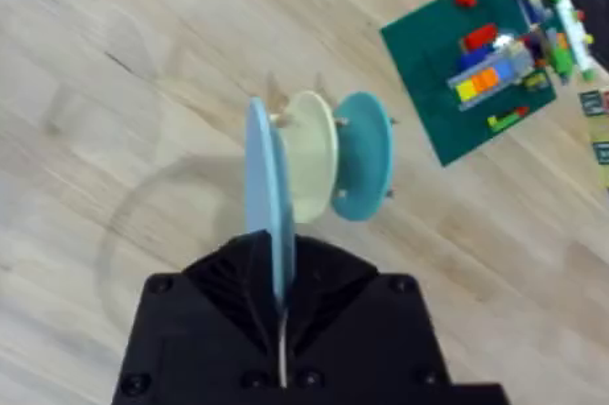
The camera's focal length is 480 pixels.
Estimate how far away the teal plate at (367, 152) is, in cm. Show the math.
Real span ≈ 10.8 cm
Opposite edges: (361, 219), (365, 93)
Apparent span = √((365 - 361)² + (219 - 93)²) = 126 px
Depth = focal length × real span / apparent span = 480 × 10.8 / 126 = 41.1 cm
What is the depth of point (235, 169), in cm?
47.2
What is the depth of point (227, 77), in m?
0.463
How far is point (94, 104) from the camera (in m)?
0.438
